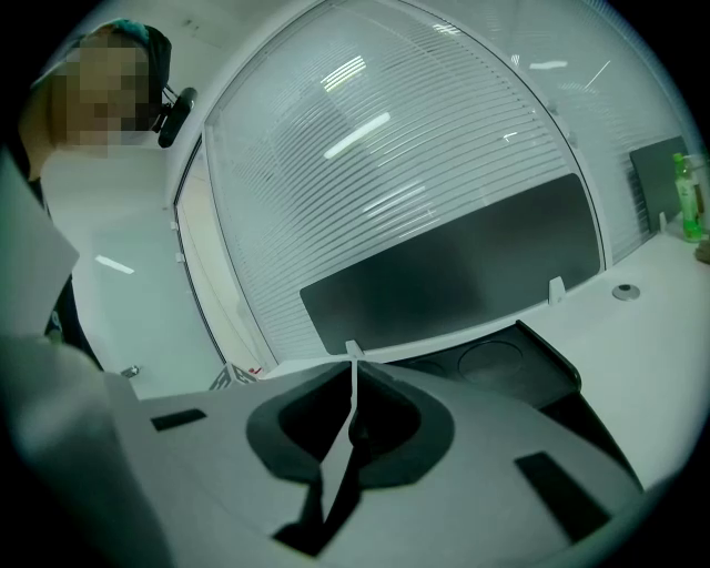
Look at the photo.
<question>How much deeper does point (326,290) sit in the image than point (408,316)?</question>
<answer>around 74 millimetres</answer>
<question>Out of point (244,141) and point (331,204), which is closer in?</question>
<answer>point (331,204)</answer>
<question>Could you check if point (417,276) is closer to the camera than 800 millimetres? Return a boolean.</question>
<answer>true</answer>
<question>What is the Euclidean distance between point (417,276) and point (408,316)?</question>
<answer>around 100 millimetres</answer>
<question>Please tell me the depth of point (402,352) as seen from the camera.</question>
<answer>around 397 millimetres</answer>
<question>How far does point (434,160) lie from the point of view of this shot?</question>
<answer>around 313 millimetres</answer>
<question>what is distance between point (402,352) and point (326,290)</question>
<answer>around 259 millimetres</answer>
